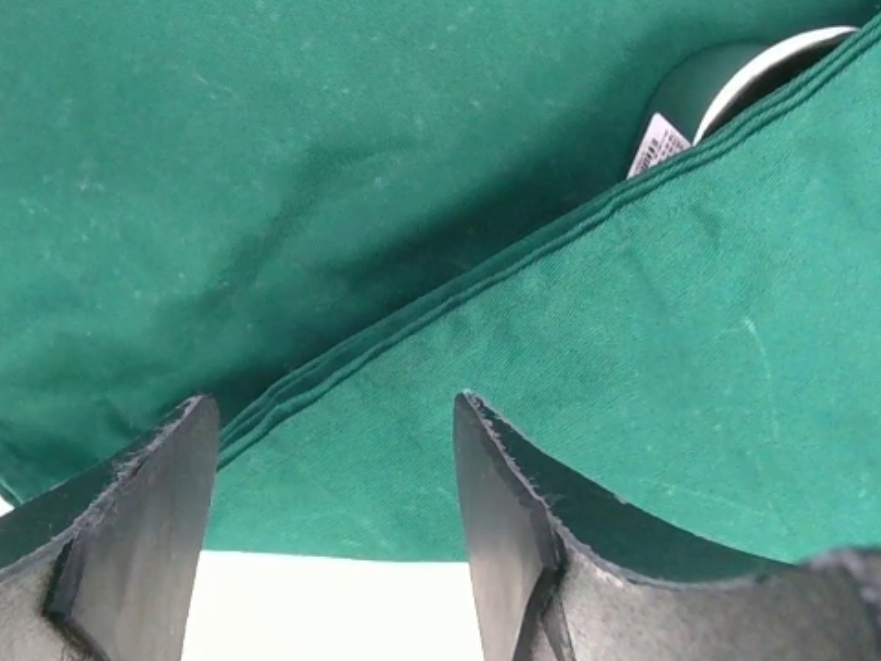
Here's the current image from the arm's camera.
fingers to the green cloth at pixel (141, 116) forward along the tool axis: 8 cm
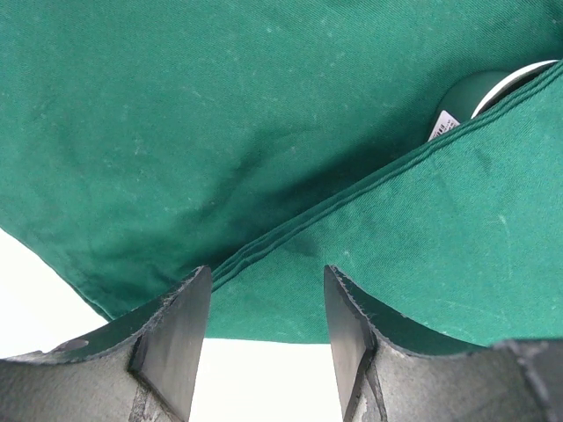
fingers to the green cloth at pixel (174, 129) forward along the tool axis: 7 cm
